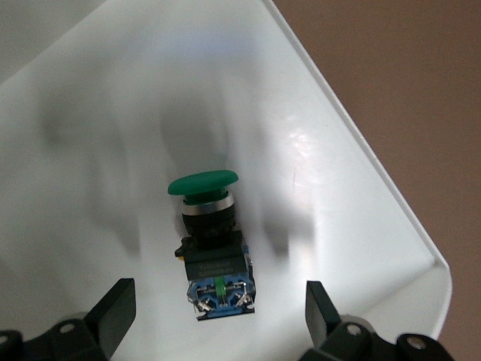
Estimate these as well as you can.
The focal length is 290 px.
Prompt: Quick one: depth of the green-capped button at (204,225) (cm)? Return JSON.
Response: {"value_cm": 16.0}

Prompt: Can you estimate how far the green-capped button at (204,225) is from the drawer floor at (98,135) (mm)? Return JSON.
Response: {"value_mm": 102}

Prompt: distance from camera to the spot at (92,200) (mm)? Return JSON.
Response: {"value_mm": 202}

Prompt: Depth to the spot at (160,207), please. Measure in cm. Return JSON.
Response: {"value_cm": 20.2}

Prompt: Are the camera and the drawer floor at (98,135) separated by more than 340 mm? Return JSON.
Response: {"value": false}

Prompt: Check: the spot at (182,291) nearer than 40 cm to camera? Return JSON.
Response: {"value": true}

